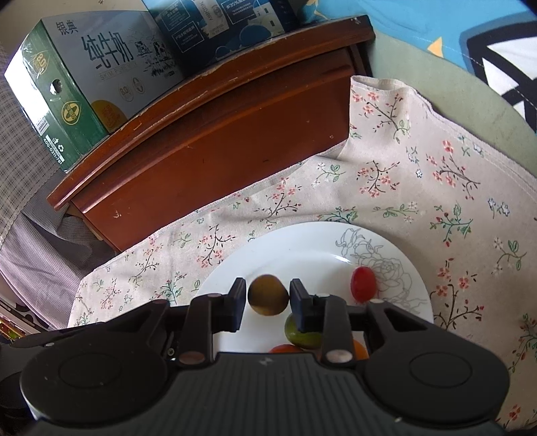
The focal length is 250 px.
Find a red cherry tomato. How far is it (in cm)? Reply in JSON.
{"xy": [362, 280], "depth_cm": 16.8}
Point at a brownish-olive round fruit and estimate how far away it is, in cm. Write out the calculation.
Position in the image: (267, 294)
Endpoints: (254, 279), (280, 313)
Apparent span = √((280 - 254)² + (313 - 279)²) = 43 px
Physical span ≈ 2.4 cm
Depth = focal length × physical span / apparent span = 250 × 2.4 / 43 = 14.0 cm
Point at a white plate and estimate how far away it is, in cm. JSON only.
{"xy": [321, 255], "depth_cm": 21.5}
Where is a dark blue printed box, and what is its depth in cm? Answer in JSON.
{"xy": [207, 31], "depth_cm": 35.7}
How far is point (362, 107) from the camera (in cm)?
21.8
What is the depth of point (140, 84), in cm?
30.5
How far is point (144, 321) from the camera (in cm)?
7.9
